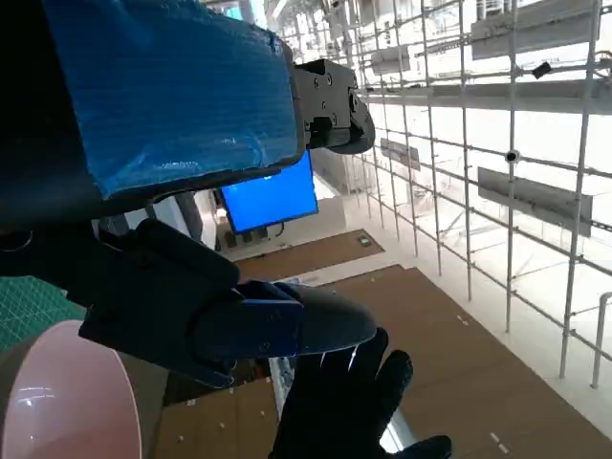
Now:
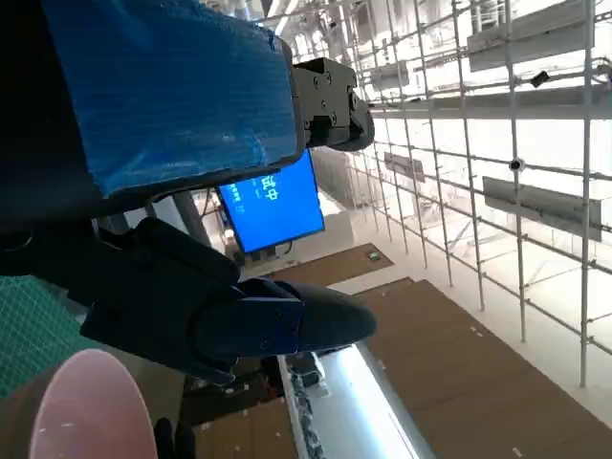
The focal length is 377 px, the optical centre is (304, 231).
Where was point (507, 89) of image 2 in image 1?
[508, 79]
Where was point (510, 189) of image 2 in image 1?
[504, 181]
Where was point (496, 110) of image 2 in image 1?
[496, 100]
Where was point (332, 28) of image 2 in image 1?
[334, 7]
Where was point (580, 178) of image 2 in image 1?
[575, 173]
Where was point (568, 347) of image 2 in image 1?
[550, 339]
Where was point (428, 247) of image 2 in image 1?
[420, 235]
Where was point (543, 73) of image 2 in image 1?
[545, 64]
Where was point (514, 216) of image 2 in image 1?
[507, 208]
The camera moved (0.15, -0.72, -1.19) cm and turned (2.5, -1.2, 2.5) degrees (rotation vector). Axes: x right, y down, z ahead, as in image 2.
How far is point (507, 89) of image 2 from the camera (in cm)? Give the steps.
Match in image 1: (508, 79)
Lens distortion: small
Corrected for the turn = (508, 79) rotated by (-2.5, 1.2, -2.5) degrees = (508, 87)
Disparity in y = 87 - 89 = -2 px, too small to triangulate
Depth by eye ≈ 258.6 cm
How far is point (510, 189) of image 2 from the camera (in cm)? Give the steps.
Match in image 1: (504, 181)
Lens distortion: small
Corrected for the turn = (504, 181) rotated by (-2.5, 1.2, -2.5) degrees = (511, 188)
Disparity in x = 511 - 510 = 1 px, too small to triangulate
Depth by eye ≈ 290.1 cm
